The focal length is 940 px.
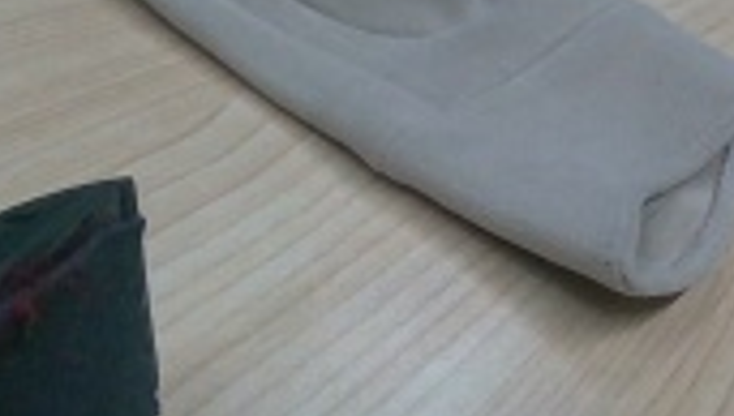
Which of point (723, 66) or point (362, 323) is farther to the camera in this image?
point (723, 66)

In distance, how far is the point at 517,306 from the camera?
0.539 ft

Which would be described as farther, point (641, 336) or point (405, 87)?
point (405, 87)

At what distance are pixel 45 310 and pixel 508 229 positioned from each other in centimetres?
11.0

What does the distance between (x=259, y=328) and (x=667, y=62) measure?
11.4 centimetres

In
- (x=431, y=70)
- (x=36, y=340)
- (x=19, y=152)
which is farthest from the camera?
(x=431, y=70)

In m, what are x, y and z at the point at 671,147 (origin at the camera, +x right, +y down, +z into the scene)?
(0.065, -0.013, 0.192)

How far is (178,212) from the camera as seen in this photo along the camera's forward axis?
0.593ft

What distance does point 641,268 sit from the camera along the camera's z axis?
0.164 metres

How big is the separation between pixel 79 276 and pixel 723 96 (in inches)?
6.40

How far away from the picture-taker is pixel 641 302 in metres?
0.165

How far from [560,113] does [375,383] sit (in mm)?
83

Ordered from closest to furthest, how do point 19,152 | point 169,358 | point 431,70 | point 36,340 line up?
point 36,340 < point 169,358 < point 19,152 < point 431,70

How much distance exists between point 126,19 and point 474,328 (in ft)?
0.393

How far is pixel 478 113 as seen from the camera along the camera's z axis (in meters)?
0.204

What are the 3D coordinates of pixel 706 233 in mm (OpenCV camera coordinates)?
(66, 5, 174)

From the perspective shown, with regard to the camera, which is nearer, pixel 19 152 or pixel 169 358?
pixel 169 358

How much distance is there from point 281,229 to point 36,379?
0.104 metres

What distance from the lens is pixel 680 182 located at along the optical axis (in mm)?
185

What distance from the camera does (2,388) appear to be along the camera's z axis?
7.1cm

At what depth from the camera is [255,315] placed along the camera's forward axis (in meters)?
0.162

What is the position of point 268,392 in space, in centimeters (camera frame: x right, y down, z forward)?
(-1.5, 2.9, 15.1)

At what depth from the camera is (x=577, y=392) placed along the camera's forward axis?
150 mm
